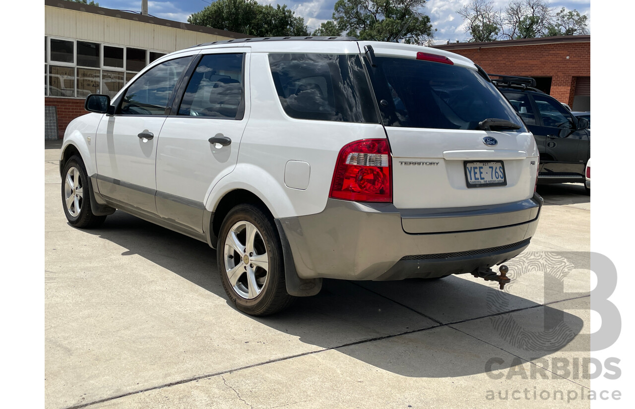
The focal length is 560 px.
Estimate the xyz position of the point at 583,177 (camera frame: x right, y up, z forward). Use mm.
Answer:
(4982, 501, 10422)

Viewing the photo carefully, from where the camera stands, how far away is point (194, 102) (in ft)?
14.6

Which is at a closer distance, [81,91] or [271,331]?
[271,331]

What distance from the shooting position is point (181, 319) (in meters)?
3.79

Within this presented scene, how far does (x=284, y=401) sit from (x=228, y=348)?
68cm

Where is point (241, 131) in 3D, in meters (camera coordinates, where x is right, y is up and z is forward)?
(-0.53, 0.51, 3.89)

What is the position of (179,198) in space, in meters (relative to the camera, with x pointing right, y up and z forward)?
(-1.10, 0.05, 4.43)

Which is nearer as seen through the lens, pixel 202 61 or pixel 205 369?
pixel 205 369

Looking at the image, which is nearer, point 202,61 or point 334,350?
point 334,350

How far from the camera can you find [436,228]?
131 inches

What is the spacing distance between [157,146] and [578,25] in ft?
214

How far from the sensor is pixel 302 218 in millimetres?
3420

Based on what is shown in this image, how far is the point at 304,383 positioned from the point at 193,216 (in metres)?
1.79

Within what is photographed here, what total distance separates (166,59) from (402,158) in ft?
9.07

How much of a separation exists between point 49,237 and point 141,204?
132 centimetres

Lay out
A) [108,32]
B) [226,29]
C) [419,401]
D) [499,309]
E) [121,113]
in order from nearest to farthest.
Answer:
1. [419,401]
2. [499,309]
3. [121,113]
4. [108,32]
5. [226,29]

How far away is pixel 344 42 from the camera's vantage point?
356 cm

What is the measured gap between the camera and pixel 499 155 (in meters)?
3.61

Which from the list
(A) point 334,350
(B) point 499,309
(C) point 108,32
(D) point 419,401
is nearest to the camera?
(D) point 419,401

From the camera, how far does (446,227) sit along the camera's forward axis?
3363 millimetres

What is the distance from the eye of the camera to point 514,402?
117 inches

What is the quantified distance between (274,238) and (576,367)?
2.04 metres

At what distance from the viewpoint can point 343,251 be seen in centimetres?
332
